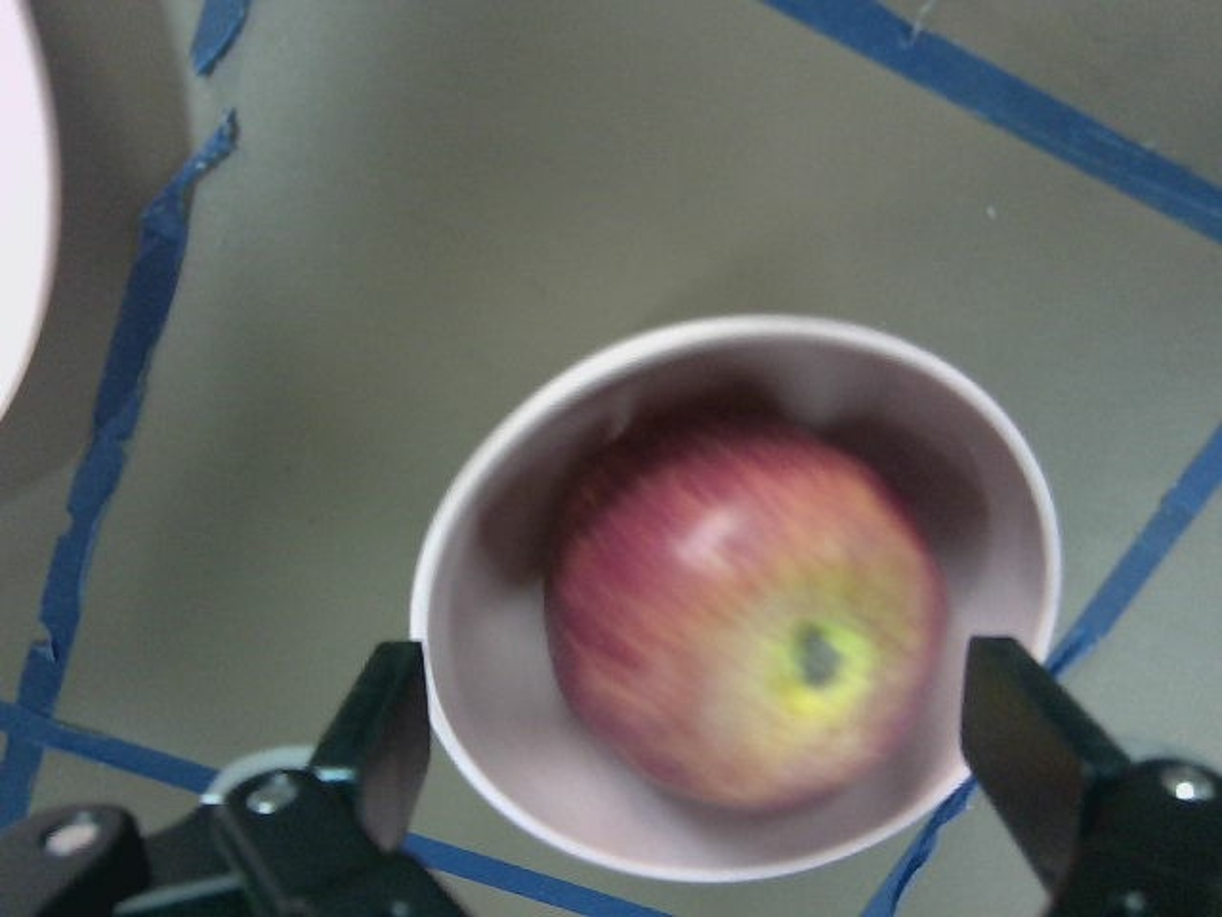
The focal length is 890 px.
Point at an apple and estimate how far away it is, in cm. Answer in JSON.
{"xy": [745, 597], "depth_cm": 15.2}
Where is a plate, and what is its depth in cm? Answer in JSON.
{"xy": [27, 123], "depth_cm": 15.9}
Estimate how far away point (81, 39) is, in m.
0.176
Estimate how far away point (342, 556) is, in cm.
21.9
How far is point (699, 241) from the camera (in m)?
0.193
